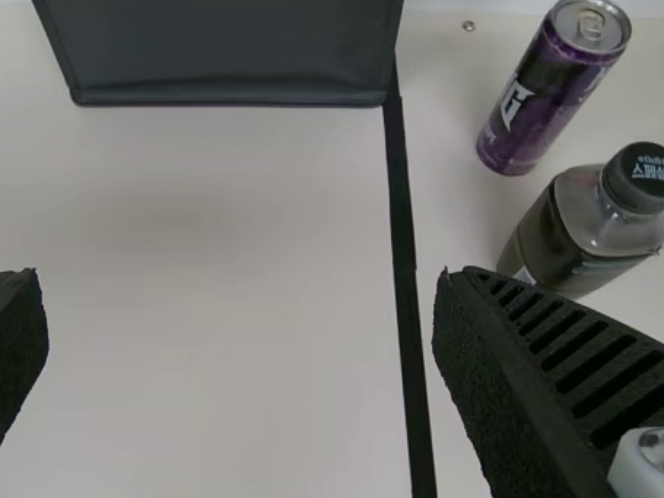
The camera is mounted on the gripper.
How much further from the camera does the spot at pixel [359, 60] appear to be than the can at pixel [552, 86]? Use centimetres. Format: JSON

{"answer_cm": 7.0}

